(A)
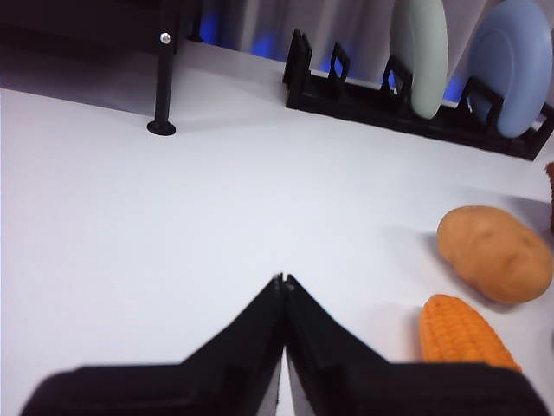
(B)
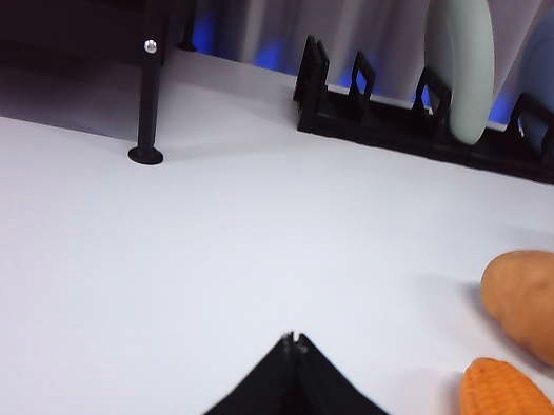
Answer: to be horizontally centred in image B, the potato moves left.
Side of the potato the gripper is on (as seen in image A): left
